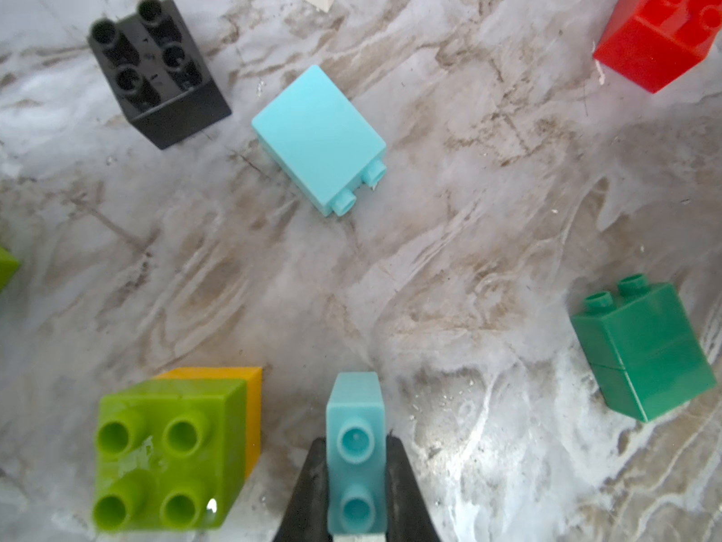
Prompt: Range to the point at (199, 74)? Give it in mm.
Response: 105 millimeters.

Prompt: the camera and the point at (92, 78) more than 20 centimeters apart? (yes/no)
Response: No.

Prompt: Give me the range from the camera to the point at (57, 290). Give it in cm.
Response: 11 centimeters.

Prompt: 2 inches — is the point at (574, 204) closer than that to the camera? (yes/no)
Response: No.

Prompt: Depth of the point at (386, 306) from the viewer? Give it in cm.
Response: 12 centimeters.

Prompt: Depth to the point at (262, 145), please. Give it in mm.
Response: 123 millimeters.

